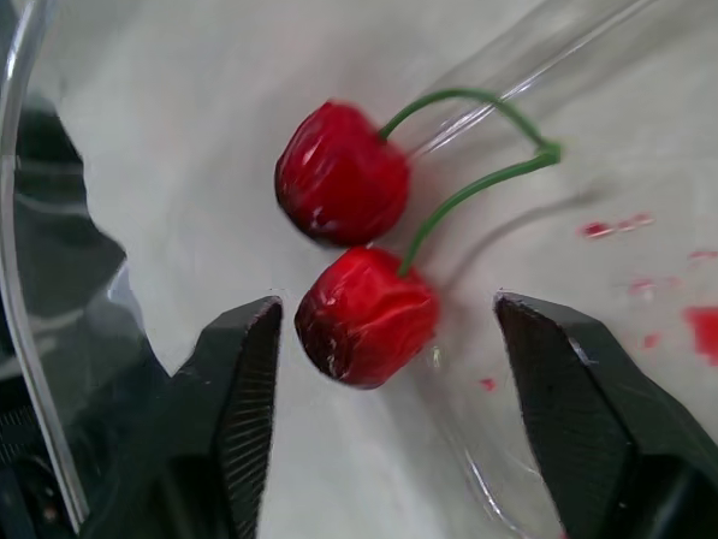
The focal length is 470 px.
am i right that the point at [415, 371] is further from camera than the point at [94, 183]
No.
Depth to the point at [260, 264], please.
13.5 cm.
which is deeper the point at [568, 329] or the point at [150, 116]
The point at [150, 116].
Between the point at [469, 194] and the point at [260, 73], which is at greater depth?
The point at [260, 73].
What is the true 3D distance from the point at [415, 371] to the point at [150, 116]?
12.1 cm.
